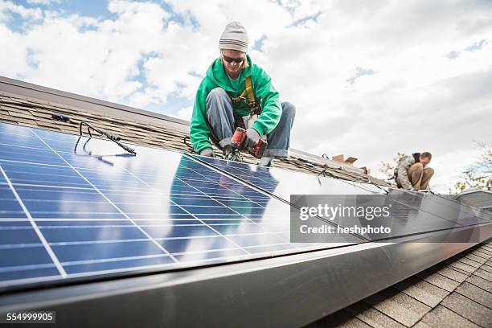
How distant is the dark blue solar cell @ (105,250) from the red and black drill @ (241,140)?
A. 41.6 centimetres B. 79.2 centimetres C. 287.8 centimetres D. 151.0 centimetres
D
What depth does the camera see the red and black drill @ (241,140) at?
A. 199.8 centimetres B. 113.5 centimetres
A
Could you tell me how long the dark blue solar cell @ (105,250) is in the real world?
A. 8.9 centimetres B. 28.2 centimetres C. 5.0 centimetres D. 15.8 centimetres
D
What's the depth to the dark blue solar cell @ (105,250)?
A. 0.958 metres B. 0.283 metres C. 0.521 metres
C
